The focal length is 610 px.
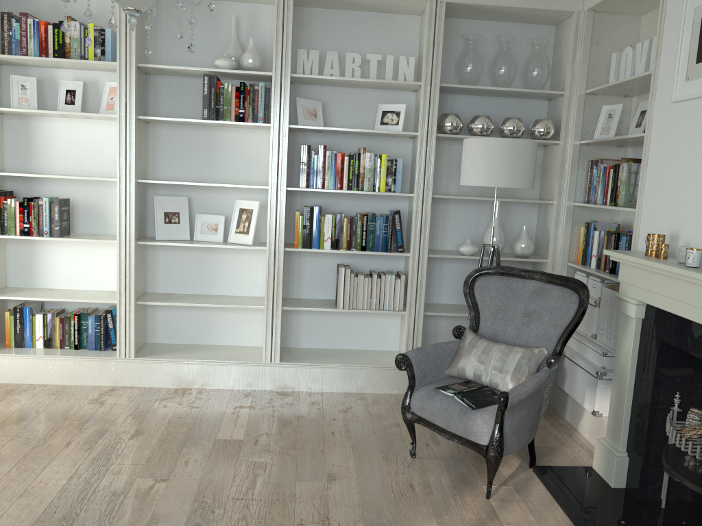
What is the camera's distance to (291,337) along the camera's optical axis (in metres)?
4.53

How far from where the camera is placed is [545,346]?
10.2ft

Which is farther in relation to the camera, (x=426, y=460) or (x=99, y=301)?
(x=99, y=301)

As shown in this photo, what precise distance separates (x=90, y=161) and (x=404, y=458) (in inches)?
115

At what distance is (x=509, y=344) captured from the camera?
3.30 m

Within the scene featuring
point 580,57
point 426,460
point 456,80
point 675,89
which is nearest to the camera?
point 675,89

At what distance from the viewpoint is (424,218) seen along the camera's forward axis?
4.09 m

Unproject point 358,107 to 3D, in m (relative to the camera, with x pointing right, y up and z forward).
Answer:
(0.05, 1.11, 4.33)

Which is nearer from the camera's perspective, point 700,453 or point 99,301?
point 700,453

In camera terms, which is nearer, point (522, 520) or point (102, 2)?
point (522, 520)

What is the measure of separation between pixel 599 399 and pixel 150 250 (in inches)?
123

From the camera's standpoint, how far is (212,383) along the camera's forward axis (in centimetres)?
414

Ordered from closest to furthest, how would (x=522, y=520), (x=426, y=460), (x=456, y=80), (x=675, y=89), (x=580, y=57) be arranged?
(x=522, y=520), (x=675, y=89), (x=426, y=460), (x=580, y=57), (x=456, y=80)

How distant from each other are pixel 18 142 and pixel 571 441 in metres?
4.12

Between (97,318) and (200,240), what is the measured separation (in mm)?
883

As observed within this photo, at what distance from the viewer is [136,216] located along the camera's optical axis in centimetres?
399

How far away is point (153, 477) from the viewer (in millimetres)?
2921

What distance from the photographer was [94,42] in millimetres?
3958

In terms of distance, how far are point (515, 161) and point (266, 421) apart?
2102 millimetres

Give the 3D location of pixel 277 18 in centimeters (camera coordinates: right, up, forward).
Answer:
(-47, 155, 385)

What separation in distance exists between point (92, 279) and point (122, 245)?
1.89ft

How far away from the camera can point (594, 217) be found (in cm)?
414

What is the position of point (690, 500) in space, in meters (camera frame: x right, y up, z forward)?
(1.62, -1.13, 2.90)
